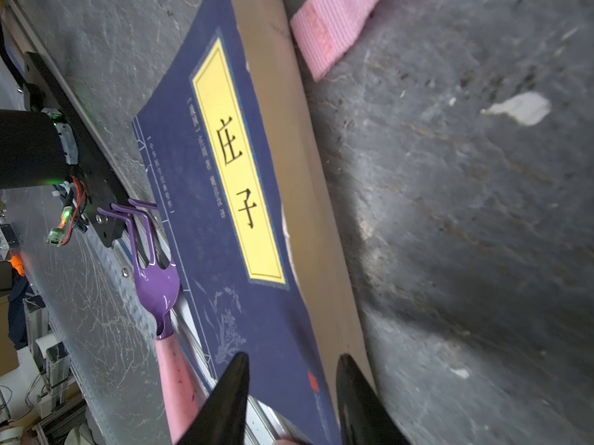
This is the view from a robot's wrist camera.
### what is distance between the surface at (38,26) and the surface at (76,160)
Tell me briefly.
The real-world distance between the surface at (38,26) and the surface at (76,160) is approximately 138 millimeters.

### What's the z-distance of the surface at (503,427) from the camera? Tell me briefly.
The range from the camera to the surface at (503,427) is 95 millimeters.

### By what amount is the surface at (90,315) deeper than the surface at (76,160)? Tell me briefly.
The surface at (90,315) sits deeper in the scene than the surface at (76,160), by 132 millimeters.

